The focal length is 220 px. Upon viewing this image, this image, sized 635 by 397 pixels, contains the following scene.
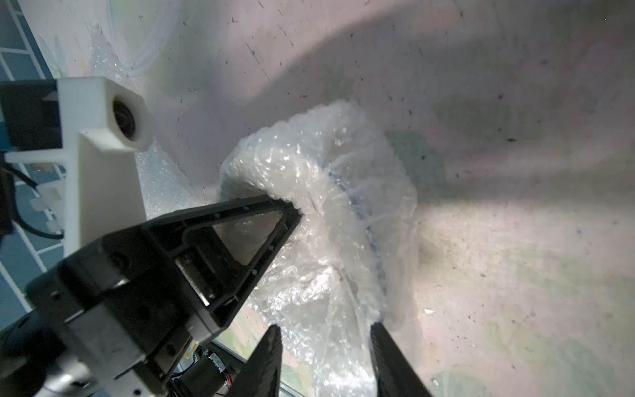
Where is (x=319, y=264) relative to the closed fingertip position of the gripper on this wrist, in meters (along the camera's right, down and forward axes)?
(0.000, -0.015, 0.043)

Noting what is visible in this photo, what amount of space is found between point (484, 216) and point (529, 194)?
0.068ft

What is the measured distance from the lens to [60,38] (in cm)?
33.4

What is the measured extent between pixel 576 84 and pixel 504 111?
0.022 metres

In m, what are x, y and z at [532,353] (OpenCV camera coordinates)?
(0.123, 0.080, 0.127)

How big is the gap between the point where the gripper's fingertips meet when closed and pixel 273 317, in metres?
0.063

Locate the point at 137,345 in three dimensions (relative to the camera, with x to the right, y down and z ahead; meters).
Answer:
(-0.069, 0.051, 0.085)

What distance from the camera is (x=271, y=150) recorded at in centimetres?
10.4

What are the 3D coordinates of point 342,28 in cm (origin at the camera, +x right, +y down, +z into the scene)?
(1.4, -9.1, 12.4)

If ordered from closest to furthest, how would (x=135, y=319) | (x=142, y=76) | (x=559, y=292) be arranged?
1. (x=135, y=319)
2. (x=559, y=292)
3. (x=142, y=76)

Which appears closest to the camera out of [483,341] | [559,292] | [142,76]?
[559,292]

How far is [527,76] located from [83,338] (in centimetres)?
20.0

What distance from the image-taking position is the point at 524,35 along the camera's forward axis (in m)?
0.089

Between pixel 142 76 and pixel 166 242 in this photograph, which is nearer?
pixel 166 242

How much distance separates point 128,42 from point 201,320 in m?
0.295

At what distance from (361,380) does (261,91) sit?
183 millimetres

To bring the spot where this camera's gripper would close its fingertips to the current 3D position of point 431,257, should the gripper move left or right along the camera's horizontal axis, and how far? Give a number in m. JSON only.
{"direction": "right", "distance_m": 0.071}

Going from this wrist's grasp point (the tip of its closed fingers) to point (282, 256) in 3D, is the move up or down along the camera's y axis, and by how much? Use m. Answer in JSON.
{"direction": "up", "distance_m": 0.020}

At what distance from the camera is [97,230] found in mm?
104

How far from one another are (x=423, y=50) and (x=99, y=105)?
15.4 centimetres

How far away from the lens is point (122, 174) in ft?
0.399

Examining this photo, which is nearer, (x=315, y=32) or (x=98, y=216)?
(x=98, y=216)

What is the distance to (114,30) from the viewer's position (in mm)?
250

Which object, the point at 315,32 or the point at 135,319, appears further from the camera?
the point at 315,32

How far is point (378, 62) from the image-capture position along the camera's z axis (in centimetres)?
12.0

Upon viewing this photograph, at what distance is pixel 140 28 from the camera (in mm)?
224

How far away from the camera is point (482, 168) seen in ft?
0.365
